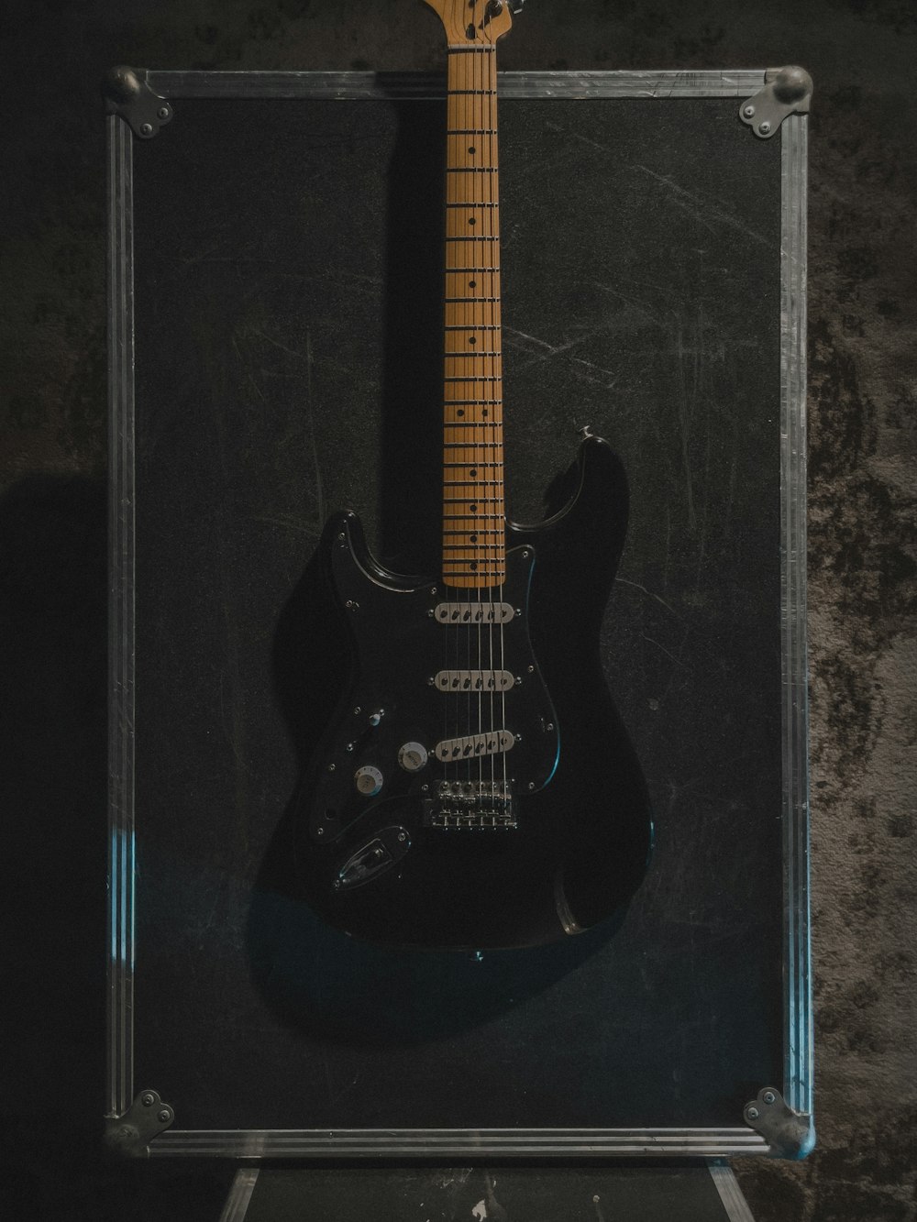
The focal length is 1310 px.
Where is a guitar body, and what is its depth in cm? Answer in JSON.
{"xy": [480, 742], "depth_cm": 113.5}
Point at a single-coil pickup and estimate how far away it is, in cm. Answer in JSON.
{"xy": [473, 681], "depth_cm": 113.8}
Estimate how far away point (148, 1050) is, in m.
1.195
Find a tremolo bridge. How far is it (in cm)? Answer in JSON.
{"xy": [469, 806], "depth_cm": 113.5}
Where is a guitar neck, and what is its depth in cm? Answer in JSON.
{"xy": [472, 331], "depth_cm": 114.2}
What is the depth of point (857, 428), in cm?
137.4
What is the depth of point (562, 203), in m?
1.201
